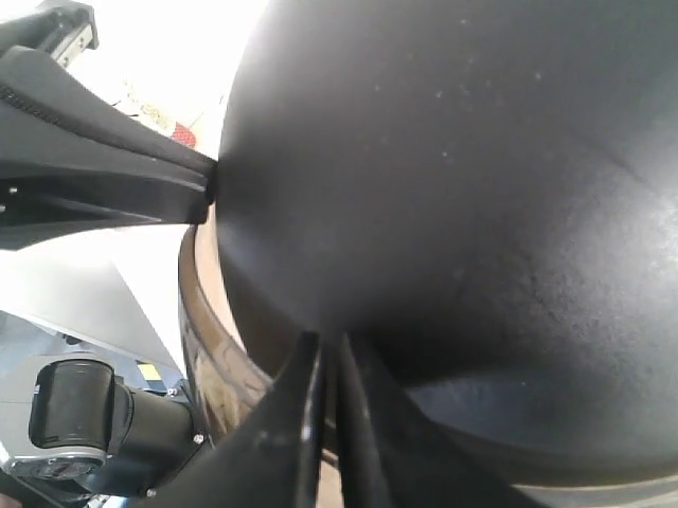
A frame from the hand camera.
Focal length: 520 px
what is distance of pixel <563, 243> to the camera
Roughly 0.090 metres.

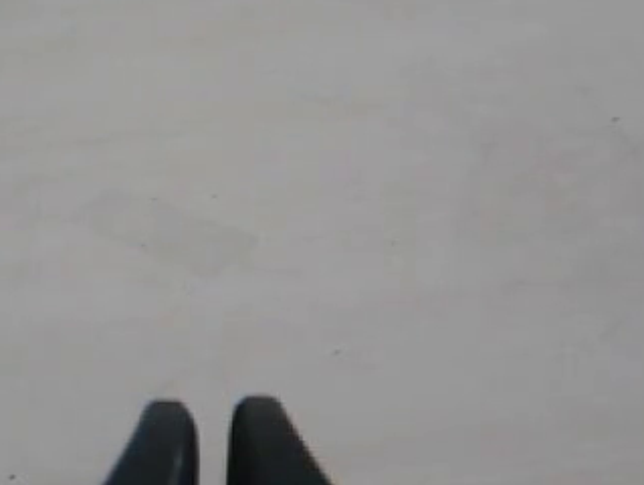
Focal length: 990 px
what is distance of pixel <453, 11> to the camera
Roughly 0.536 metres.

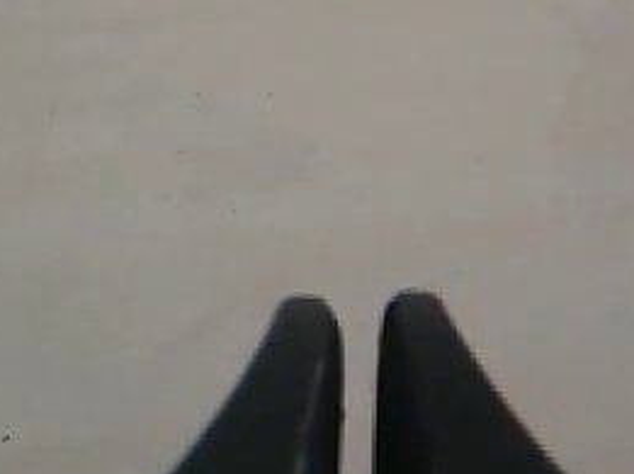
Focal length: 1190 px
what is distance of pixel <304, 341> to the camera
Roughly 0.106 metres.

